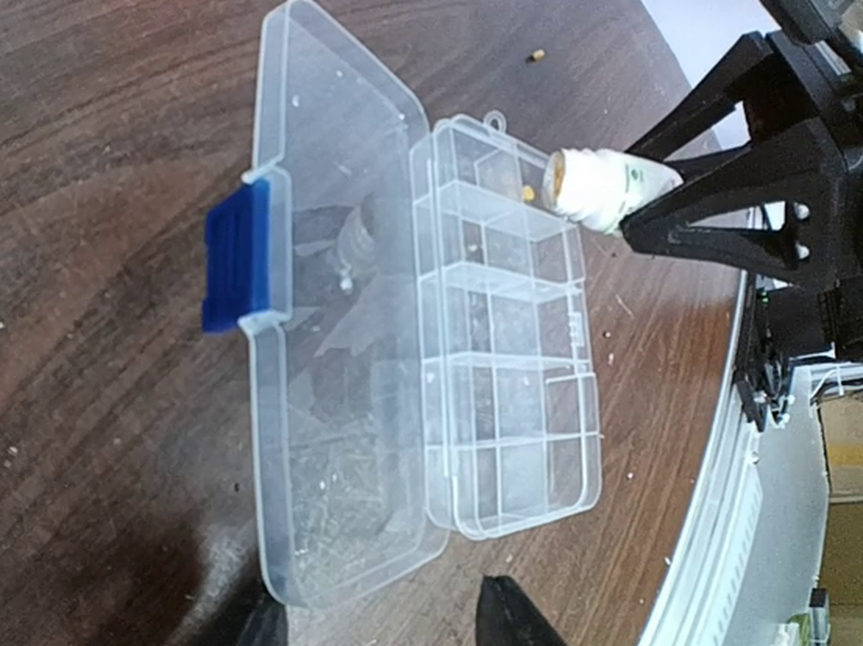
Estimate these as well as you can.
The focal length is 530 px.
The small white bottle — how much sideways and how much up or down to line up? Report lengths in inches.

Aiming the tool tip at the small white bottle without moving forward requires 2.7 in to the right and 2.5 in up.

In the image, to point at the blue latch, up or down for the end effector?

Seen from the hand camera, aiming at the blue latch calls for a shift up.

Tool tip moves 5.6 in along its heading. Still short of the small white bottle afterwards? Answer yes or no.

no

Robot, how far forward along the gripper's pointing direction is the blue latch from your fingertips? Report lengths in inches.

Measured along the approach axis, the fingertips are short of the blue latch by 1.0 in.

In which lateral direction, left or right, does the blue latch sit relative to the gripper?

Aligning the TCP with the blue latch requires a shift to the left.

